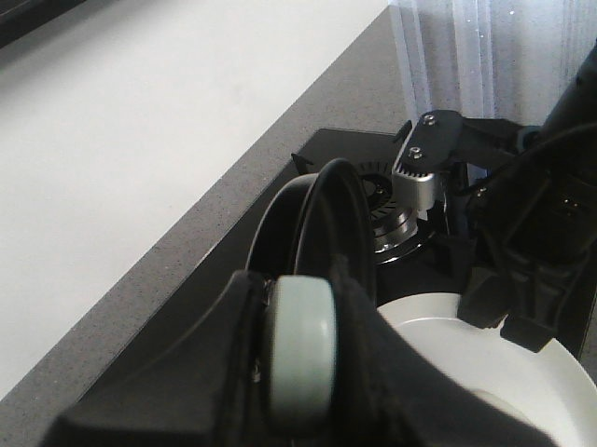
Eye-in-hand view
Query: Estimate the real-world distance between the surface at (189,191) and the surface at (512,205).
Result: 48.7 cm
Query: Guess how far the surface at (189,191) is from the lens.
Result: 67.0 cm
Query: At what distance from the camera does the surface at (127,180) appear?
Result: 58.1 cm
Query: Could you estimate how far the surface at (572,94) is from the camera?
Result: 24.2 cm
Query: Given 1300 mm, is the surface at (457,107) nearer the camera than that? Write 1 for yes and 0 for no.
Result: 1
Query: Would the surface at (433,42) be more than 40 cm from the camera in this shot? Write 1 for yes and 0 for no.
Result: 1
